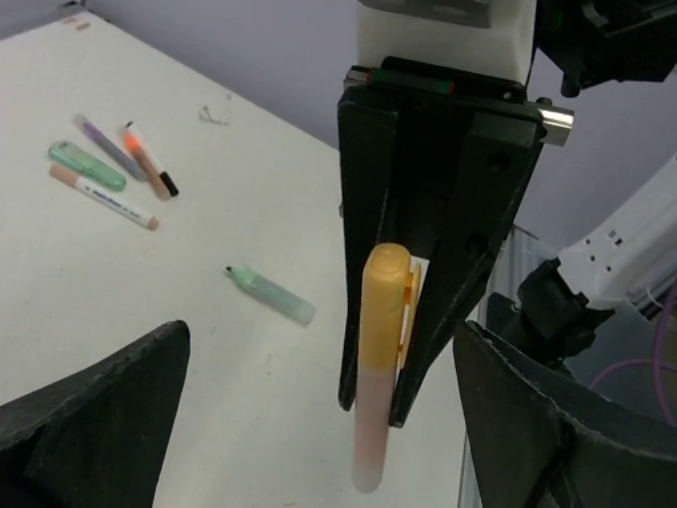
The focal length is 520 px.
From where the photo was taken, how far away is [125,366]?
106 mm

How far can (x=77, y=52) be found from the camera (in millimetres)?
701

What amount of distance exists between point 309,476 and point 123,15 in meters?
0.76

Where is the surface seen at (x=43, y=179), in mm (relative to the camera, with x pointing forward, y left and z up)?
(534, 301, 76)

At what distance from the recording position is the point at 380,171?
0.585ft

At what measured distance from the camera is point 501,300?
687 mm

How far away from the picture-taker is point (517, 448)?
0.09 metres

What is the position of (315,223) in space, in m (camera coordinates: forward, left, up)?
(0.662, 0.029, 0.039)

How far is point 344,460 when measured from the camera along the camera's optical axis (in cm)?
46.2

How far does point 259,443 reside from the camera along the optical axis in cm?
44.2

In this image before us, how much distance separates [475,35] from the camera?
6.17 inches

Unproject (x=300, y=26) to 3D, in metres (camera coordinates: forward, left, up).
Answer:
(0.760, 0.056, 0.337)

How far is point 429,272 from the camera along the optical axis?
0.609ft

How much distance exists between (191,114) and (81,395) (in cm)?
67.4

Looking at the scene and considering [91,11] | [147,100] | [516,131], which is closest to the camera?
[516,131]

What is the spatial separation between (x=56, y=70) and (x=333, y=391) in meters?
0.53

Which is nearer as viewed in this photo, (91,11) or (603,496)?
(603,496)

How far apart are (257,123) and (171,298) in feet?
1.15

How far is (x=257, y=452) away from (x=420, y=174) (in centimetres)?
32.6

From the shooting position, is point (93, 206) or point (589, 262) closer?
point (589, 262)

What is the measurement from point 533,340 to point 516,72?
1.459 feet

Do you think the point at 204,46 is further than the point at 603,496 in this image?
Yes

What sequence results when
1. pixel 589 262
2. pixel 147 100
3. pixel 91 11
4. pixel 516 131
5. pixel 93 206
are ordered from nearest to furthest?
pixel 516 131 → pixel 589 262 → pixel 93 206 → pixel 147 100 → pixel 91 11
